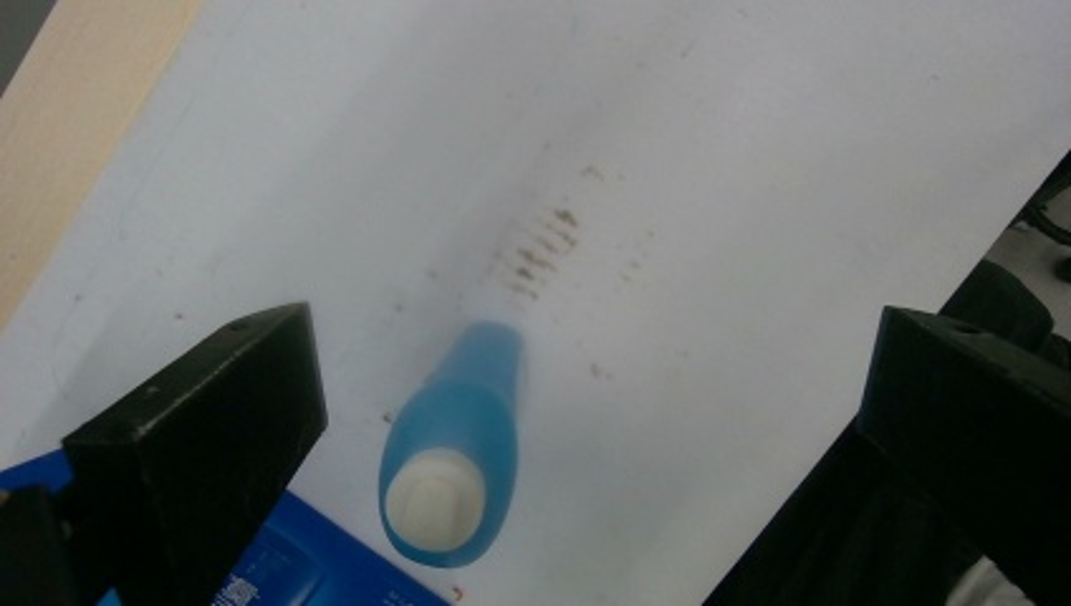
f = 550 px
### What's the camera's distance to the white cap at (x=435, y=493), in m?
0.178 meters.

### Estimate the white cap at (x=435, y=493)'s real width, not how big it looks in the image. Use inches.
1.3 inches.

